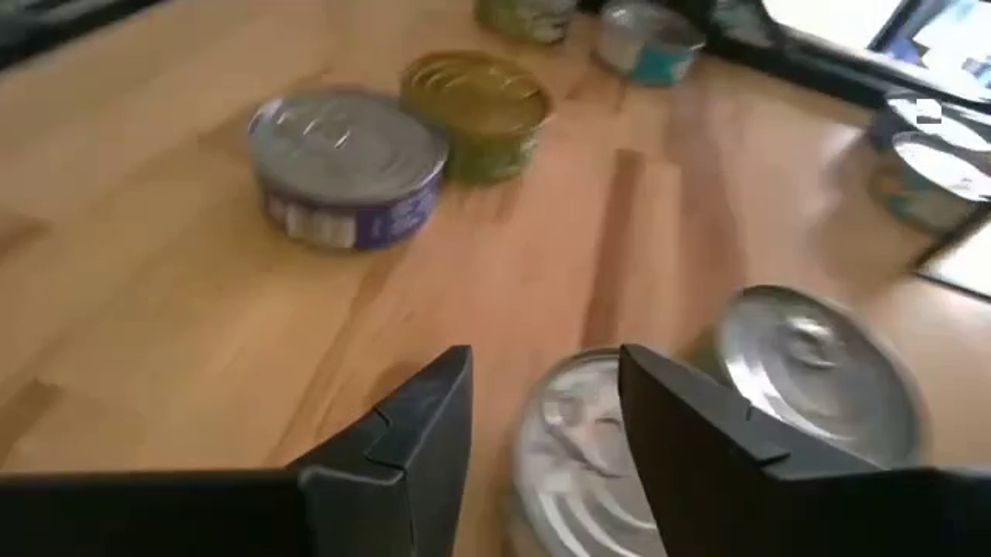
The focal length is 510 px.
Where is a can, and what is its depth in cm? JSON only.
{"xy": [349, 155], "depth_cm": 22.4}
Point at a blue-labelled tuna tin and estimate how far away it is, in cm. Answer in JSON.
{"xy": [931, 184], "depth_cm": 34.0}
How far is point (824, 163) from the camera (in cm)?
39.0
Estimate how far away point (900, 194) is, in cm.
35.5
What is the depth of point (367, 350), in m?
0.20
